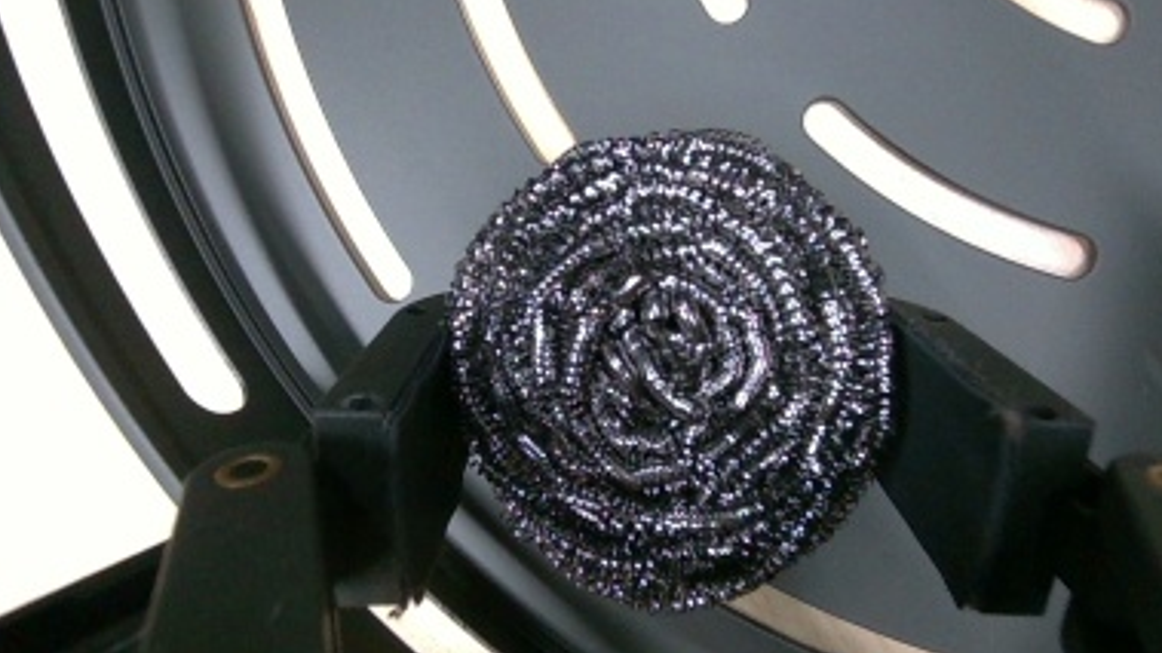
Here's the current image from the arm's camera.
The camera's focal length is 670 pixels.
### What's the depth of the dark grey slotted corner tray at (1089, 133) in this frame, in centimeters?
Somewhere near 11.8cm.

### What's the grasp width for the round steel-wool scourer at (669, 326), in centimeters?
I'd say 4.7cm.

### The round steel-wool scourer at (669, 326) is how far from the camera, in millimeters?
Roughly 67mm.

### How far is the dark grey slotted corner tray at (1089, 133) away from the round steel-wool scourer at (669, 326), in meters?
Approximately 0.100m.

